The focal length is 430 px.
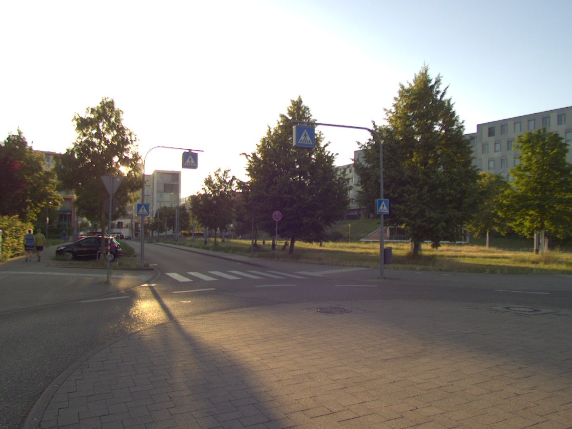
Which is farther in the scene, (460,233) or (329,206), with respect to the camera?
(329,206)

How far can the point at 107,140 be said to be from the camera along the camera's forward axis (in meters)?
21.3

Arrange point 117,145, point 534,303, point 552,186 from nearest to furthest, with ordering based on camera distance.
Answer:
point 534,303
point 117,145
point 552,186

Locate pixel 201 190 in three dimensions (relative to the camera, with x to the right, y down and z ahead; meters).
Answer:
(-9.21, -2.56, 45.83)

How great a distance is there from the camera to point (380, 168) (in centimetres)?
2436

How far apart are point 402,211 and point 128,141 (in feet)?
46.8

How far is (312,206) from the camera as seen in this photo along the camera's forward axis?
28694mm

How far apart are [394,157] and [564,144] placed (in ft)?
39.0

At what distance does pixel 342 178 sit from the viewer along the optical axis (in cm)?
3006

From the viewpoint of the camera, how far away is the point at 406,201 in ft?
77.1

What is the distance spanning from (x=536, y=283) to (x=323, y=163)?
15.4 meters

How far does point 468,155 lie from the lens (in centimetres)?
2327

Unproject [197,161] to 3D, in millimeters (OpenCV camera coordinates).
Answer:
(-4617, -2662, 22026)

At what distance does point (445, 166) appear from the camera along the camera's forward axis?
76.6 feet

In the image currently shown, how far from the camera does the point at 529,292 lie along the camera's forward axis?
13951 millimetres

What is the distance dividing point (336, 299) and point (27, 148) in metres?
40.2

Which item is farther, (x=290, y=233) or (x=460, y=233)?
(x=290, y=233)

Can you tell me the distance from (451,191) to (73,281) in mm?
17801

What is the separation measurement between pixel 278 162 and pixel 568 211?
1824 centimetres

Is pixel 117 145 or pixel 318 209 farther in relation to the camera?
pixel 318 209

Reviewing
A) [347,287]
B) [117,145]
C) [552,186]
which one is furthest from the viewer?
[552,186]

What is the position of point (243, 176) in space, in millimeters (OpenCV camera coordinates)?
(-3026, -2646, 30064)

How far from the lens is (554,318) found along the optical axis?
8.62 meters
